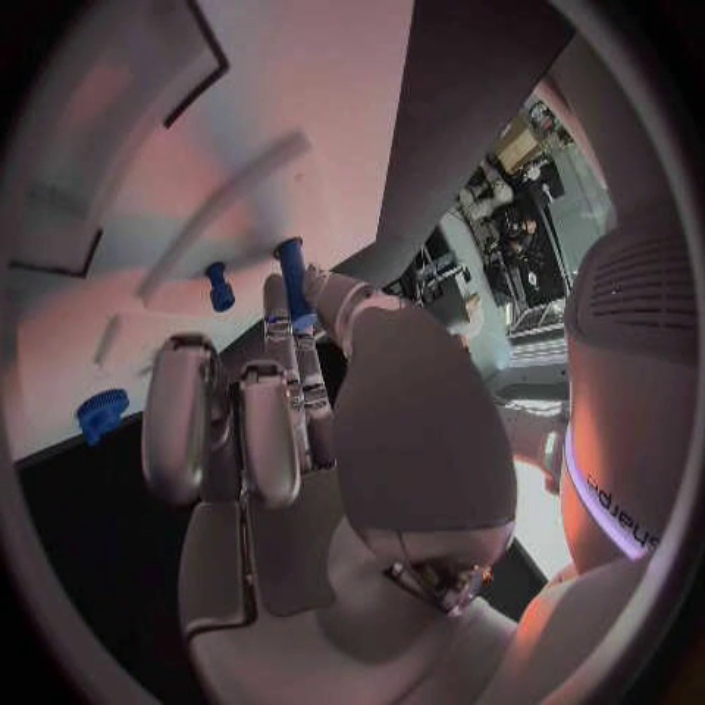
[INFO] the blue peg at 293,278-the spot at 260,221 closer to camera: the spot at 260,221
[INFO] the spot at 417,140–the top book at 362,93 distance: not in this picture
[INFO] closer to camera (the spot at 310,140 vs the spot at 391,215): the spot at 310,140
